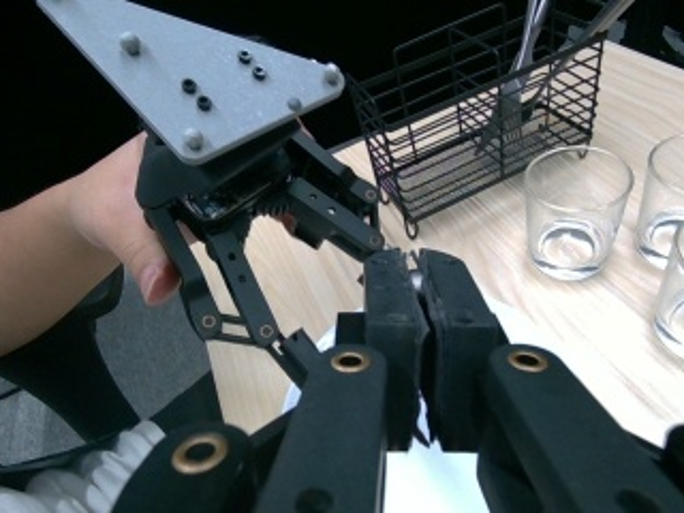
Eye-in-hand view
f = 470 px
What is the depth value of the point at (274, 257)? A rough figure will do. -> Roughly 0.48 metres.
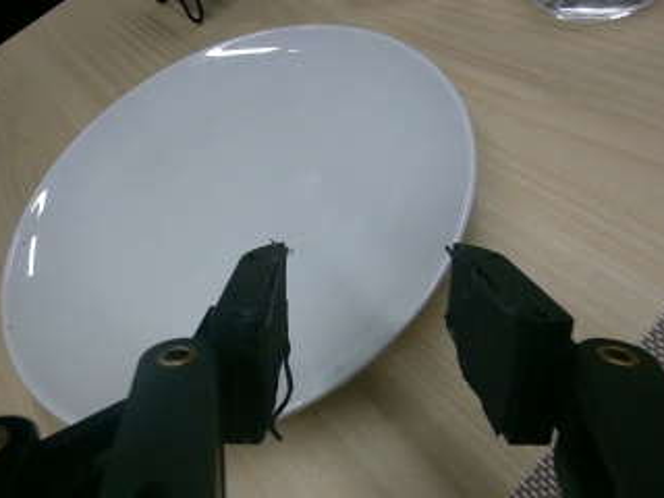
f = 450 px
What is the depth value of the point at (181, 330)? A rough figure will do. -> Roughly 0.17 metres.
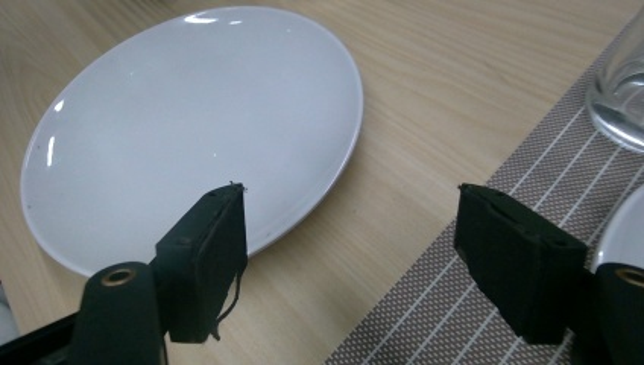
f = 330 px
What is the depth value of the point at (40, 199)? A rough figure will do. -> Roughly 0.18 metres.
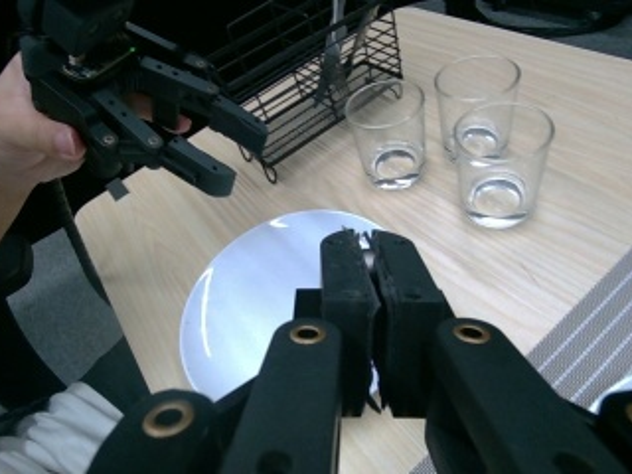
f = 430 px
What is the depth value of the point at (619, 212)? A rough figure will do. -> Roughly 0.35 metres.
